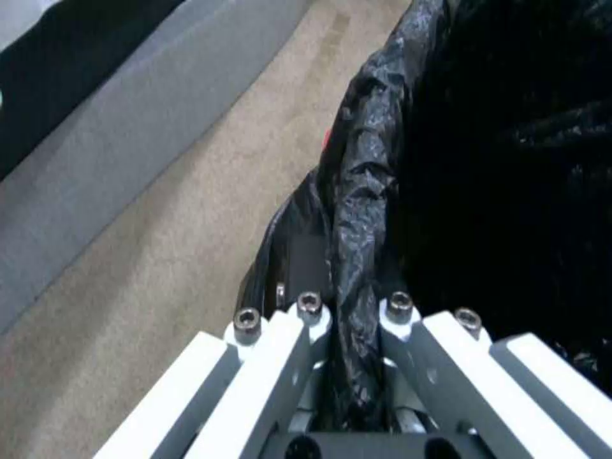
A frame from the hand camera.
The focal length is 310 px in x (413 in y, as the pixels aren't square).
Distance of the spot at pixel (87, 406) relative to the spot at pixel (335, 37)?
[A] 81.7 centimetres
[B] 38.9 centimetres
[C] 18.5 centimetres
A
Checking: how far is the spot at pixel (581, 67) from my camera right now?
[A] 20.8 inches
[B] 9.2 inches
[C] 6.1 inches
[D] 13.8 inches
C
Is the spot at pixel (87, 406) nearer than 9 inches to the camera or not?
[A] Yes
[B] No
B
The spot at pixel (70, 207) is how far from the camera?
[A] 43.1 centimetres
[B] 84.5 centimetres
A
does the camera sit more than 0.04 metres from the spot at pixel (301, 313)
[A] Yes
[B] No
A
